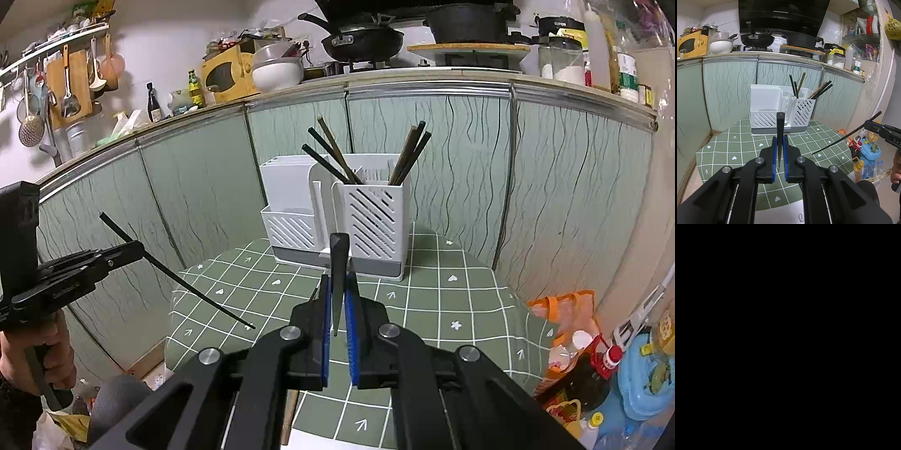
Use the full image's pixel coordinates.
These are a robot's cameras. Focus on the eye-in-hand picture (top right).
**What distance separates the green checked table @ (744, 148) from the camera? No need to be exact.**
Roughly 0.33 meters

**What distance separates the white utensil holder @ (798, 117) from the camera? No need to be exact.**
Roughly 0.42 meters

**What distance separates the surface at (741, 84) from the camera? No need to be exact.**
Roughly 0.68 meters

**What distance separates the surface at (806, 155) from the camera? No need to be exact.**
Roughly 0.35 meters

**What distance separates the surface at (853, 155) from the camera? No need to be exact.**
Roughly 0.65 meters

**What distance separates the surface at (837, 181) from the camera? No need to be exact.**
Roughly 0.05 meters

